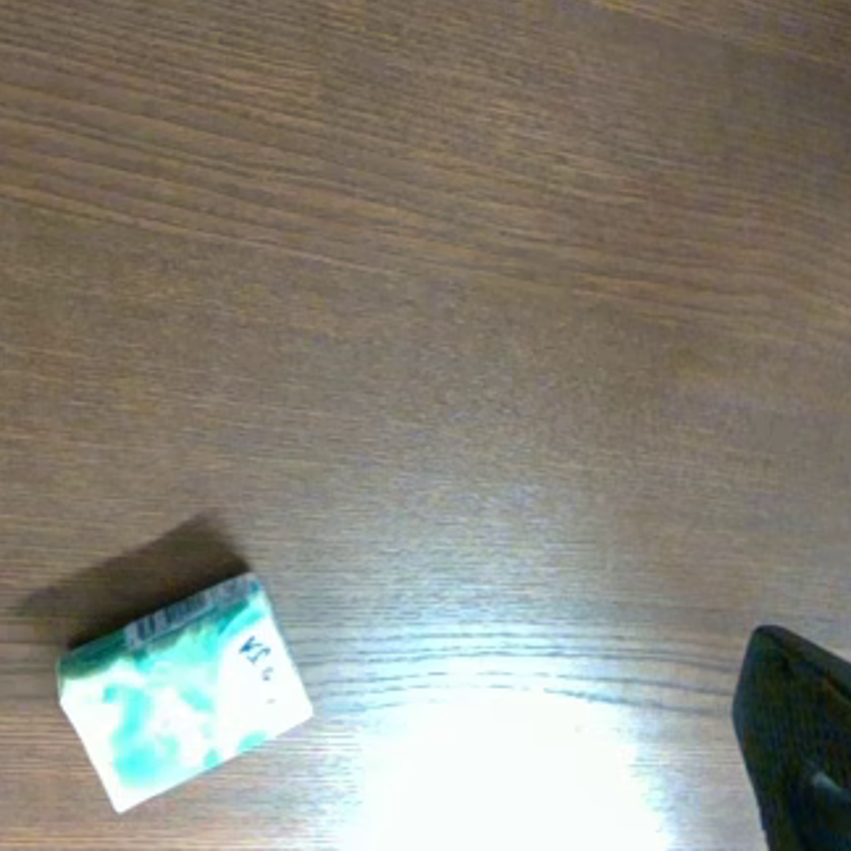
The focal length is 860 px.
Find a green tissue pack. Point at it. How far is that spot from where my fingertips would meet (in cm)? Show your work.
Where the fingertips would meet: pixel (315, 680), depth ≈ 9.5 cm
Green tissue pack: pixel (179, 684), depth ≈ 28.2 cm
Forward = object depth − fingertip depth = 28.2 − 9.5 = 18.7 cm
Right of the fingertips ≈ -4.7 cm
Down from the fingertips ≈ 6.7 cm
Straight-line distance = √(forward² + right² + down²) = √(18.7² + (-4.7)² + 6.7²) = 20.4 cm
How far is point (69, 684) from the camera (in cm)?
27.8
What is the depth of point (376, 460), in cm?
31.3
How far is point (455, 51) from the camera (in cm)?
29.2
